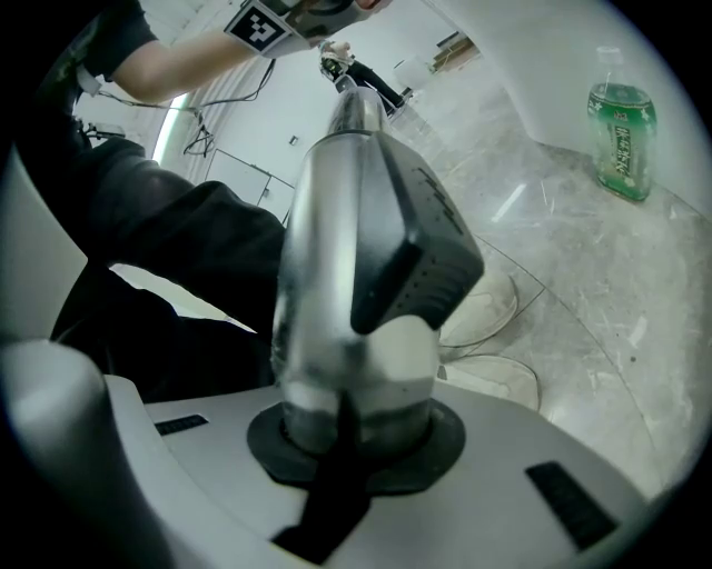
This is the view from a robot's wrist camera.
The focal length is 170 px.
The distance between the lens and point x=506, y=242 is 0.229 metres.
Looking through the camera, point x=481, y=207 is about 0.290 metres away.
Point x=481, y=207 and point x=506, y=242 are 0.111 metres apart.
